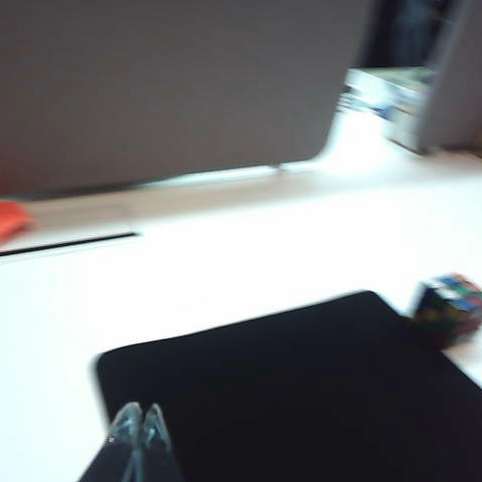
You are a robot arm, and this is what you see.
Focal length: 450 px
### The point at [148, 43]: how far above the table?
It's 23.3 cm up.

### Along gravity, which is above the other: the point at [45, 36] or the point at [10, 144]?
It's the point at [45, 36].

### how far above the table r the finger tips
The drop is 27.3 cm.

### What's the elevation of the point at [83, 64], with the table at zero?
Its height is 20.8 cm.

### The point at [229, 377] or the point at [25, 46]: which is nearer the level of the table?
The point at [229, 377] is lower.

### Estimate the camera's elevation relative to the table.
It's 35.8 cm up.

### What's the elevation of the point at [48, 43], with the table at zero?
It's 23.3 cm up.

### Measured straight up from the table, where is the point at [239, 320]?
It's 0.0 cm up.

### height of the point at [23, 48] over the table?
Its height is 22.7 cm.

